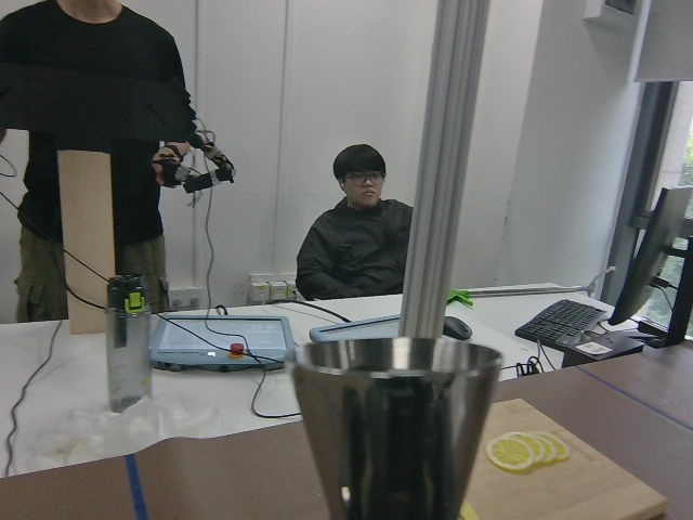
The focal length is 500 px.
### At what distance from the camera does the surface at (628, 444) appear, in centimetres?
73

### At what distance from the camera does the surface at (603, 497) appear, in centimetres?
58

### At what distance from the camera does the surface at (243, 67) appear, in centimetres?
239

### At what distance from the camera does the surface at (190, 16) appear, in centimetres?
222

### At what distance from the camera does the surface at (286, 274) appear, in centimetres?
281

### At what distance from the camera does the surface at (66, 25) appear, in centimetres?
131

